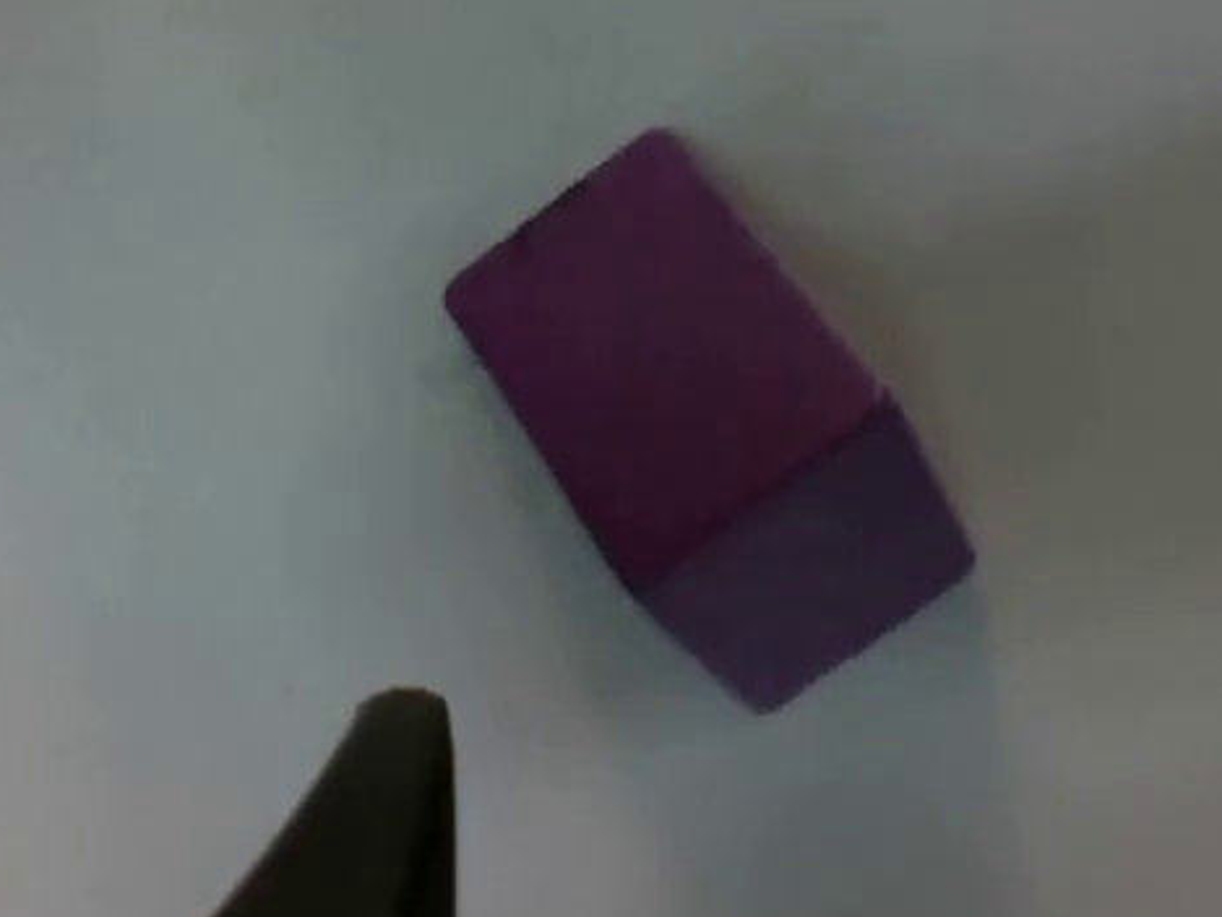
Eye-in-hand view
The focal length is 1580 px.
estimated depth of the purple block near [689, 397] = 15 cm
the purple block near [689, 397] overall length = 6 cm
the purple block near [689, 397] span across = 3 cm
